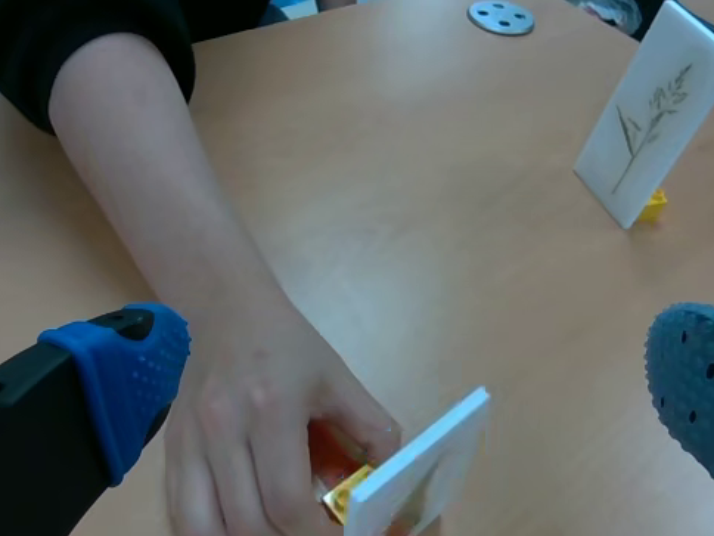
From this vantage point, how far off is the spot at pixel column 404, row 232? A rough figure will do. -> Estimated at 405 millimetres.
Could you estimate how far the spot at pixel column 257, row 179 is from the camera? A rough figure will do. -> Looks like 425 millimetres.
please estimate depth for the spot at pixel column 682, row 121
A rough figure will do. -> Looks like 382 millimetres.
